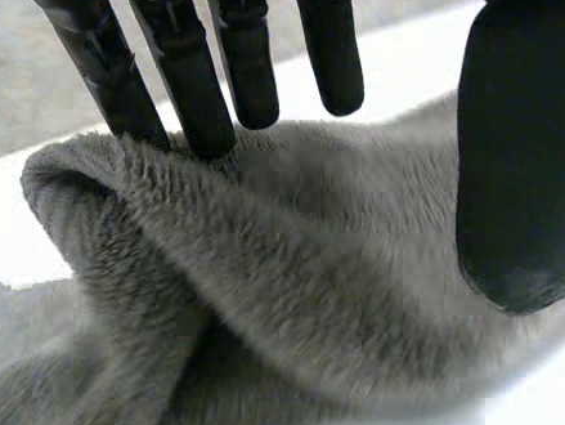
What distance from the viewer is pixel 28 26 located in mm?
600

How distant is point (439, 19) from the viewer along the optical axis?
772 mm

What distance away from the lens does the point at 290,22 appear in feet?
2.37

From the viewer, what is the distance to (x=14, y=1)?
58.7 centimetres

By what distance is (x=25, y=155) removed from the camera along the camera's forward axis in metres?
0.61

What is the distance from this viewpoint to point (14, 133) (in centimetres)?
62.5
